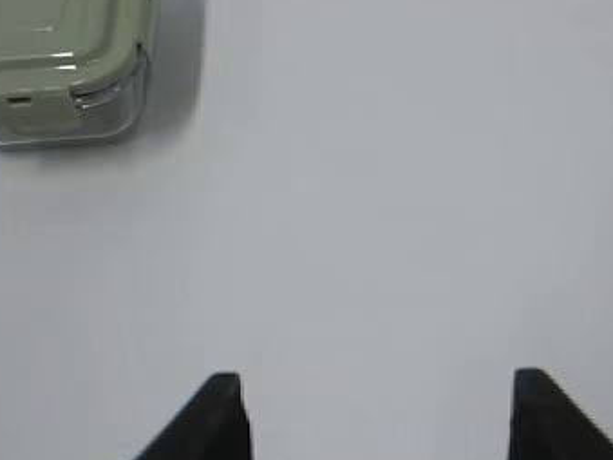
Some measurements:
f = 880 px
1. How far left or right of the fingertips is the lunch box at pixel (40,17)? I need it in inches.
5.9in left, more or less.
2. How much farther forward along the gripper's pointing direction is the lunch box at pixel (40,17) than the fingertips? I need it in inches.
Estimated 12.9in.
